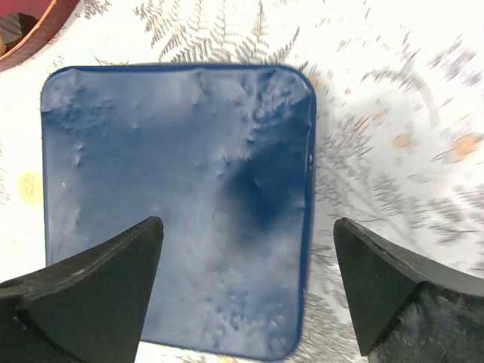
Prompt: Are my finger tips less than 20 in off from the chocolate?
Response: Yes.

